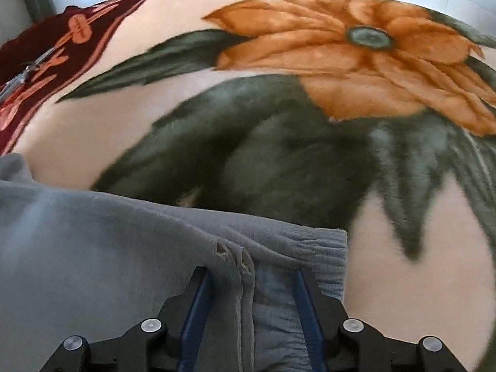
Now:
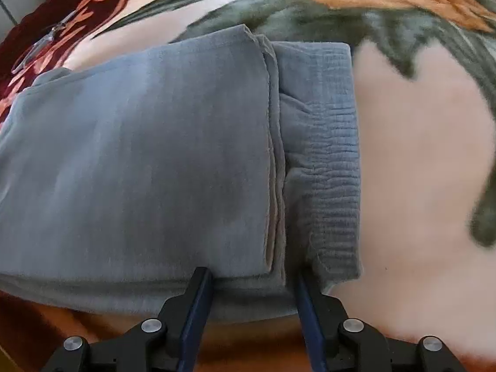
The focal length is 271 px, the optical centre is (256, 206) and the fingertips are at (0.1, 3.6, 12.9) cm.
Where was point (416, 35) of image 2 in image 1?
[430, 170]
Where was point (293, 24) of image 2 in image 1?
[282, 150]
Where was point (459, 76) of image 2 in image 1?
[472, 240]
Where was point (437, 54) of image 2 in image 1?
[452, 204]
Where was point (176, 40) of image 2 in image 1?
[136, 151]
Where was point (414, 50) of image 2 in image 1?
[426, 203]
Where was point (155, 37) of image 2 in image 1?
[114, 131]
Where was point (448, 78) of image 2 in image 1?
[459, 248]
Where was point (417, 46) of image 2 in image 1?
[430, 194]
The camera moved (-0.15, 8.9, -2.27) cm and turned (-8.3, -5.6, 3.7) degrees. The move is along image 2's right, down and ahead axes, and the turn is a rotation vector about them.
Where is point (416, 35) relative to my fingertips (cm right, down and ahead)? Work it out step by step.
Same point in image 1: (430, 170)
Lens distortion: too large to triangulate
Depth ≈ 16.3 cm
Right of the camera ≈ 13.5 cm
Down from the camera ≈ -14.3 cm
From the fingertips = (right, down, depth) − fingertips = (13.5, -14.3, 16.3) − (0.1, 3.6, 12.9) = (13.4, -17.9, 3.4) cm
Between the fingers? no
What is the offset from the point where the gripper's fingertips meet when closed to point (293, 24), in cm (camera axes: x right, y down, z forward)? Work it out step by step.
Same point in image 1: (282, 150)
Lens distortion: too large to triangulate
Depth ≈ 18.5 cm
Right of the camera ≈ 3.1 cm
Down from the camera ≈ -15.0 cm
From the fingertips = (right, down, depth) − fingertips = (3.1, -15.0, 18.5) − (0.1, 3.6, 12.9) = (3.0, -18.6, 5.6) cm
Between the fingers? no
